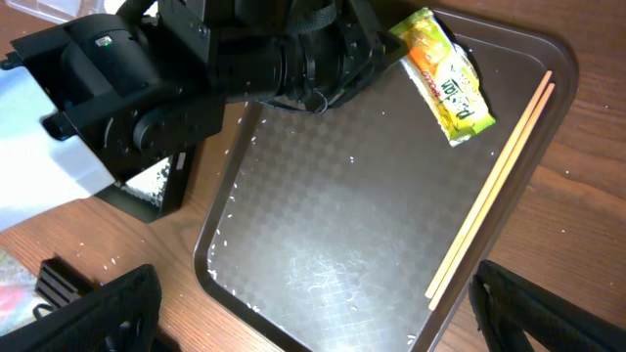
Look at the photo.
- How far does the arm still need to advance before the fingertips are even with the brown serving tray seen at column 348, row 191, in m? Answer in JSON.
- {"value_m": 0.245}
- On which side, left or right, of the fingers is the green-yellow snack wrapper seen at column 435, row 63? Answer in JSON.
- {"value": "right"}
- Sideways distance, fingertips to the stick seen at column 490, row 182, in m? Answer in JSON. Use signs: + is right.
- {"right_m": 0.172}
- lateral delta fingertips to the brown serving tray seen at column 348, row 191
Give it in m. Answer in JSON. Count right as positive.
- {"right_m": 0.041}
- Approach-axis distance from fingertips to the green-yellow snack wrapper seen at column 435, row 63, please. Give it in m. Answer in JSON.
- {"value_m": 0.260}
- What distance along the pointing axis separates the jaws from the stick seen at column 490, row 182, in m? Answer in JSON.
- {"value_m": 0.202}
